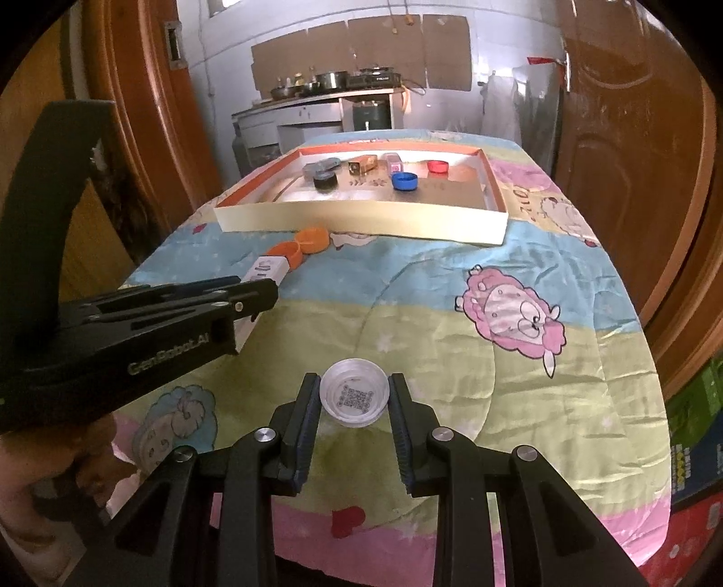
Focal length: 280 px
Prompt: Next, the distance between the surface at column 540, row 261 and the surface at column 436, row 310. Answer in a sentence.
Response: My estimate is 4.5 in.

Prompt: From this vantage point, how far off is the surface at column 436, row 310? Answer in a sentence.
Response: It's roughly 6.8 in from the lens.

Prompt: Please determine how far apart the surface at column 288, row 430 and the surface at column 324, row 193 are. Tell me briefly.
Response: Looks like 11.7 in.

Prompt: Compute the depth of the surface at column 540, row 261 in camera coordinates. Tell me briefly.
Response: 7.8 in or so.

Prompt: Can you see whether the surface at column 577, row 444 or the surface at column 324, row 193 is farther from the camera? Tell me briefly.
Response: Looks like the surface at column 324, row 193.

